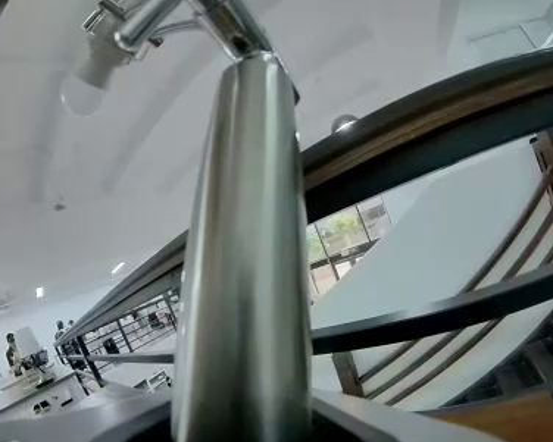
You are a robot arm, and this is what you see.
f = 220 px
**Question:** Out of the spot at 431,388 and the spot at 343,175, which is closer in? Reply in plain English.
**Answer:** Between the spot at 431,388 and the spot at 343,175, the lens is nearest to the spot at 343,175.

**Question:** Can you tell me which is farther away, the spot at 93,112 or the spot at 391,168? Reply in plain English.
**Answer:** For the spot at 93,112 versus the spot at 391,168, the deeper object is the spot at 93,112.

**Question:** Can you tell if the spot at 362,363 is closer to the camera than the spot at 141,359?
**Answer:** no

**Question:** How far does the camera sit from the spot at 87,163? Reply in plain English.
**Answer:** The z-distance from the camera to the spot at 87,163 is 114.5 inches.

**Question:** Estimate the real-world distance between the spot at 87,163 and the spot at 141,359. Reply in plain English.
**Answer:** A string stretched from the spot at 87,163 to the spot at 141,359 would measure 147.6 inches.

